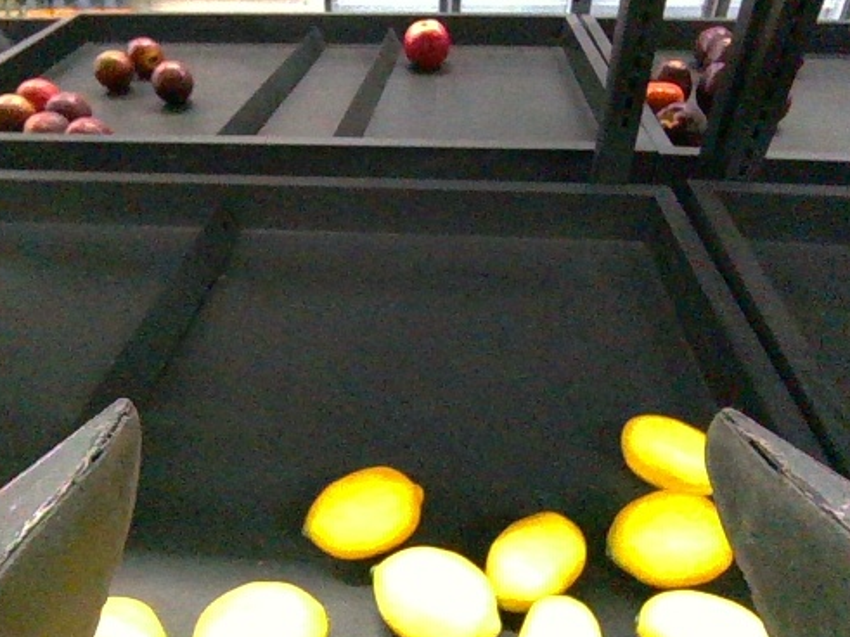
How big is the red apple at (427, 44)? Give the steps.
Real size ≈ 10.8 cm
Opposite edges: (427, 19), (427, 71)
Apparent size = 71 - 19 = 52 px
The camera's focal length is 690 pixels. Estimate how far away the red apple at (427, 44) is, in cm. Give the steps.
Distance = focal length × real size / apparent size = 690 × 10.8 / 52 = 143.3 cm
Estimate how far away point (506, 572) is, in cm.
47.3
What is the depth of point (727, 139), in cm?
86.4
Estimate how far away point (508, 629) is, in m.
0.464
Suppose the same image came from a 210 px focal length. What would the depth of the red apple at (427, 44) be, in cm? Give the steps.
Distance = focal length × real size / apparent size = 210 × 10.8 / 52 = 43.6 cm
